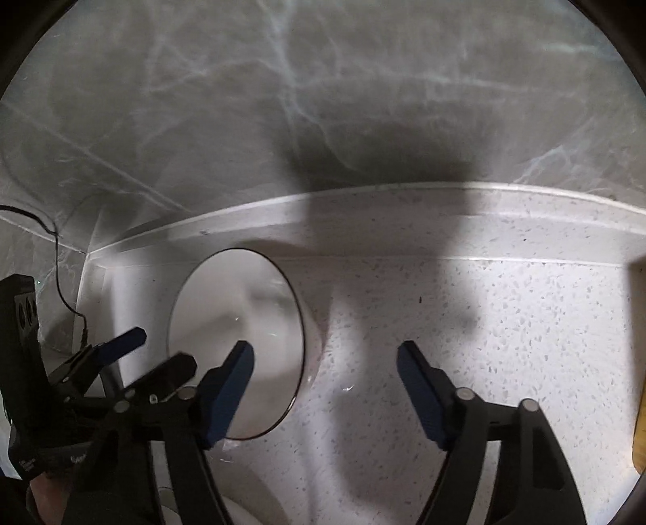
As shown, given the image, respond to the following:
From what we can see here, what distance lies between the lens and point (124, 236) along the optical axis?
230 millimetres

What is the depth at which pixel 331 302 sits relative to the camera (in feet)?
0.56

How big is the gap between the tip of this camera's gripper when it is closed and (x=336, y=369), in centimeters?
3.7

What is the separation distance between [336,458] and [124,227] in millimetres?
309

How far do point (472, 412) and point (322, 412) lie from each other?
11.5 centimetres

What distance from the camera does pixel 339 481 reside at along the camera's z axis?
13.3 cm

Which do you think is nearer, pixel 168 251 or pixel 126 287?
pixel 168 251

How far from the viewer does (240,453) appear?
0.550ft

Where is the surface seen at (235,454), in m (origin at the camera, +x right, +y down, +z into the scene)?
(-0.079, 0.155, 0.169)

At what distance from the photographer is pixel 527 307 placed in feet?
0.38

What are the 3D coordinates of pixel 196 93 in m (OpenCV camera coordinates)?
(-0.057, -0.082, 0.075)

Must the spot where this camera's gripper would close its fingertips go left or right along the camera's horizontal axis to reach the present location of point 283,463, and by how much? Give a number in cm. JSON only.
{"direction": "left", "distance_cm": 3.3}

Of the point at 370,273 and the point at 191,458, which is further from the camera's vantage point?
the point at 370,273

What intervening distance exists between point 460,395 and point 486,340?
76 mm

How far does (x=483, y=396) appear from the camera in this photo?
11.6 cm

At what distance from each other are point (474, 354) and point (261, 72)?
17.8 cm

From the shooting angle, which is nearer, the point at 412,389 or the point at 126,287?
the point at 412,389

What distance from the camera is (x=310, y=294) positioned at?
0.18 m

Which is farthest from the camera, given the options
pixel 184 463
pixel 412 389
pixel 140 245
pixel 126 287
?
pixel 126 287

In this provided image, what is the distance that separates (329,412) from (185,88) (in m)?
0.20

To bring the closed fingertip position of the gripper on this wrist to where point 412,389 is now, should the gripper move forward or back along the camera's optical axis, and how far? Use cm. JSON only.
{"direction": "back", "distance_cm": 3.6}

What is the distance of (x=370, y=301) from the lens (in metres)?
0.16

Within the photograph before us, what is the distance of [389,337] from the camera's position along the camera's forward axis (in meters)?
0.15

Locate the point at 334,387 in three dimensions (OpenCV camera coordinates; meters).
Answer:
(0.006, 0.072, 0.155)

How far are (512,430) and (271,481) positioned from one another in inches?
7.30

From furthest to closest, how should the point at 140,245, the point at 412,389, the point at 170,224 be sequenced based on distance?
the point at 140,245 → the point at 170,224 → the point at 412,389

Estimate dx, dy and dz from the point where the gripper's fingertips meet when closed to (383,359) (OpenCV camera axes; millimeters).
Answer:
(36, 13, 18)
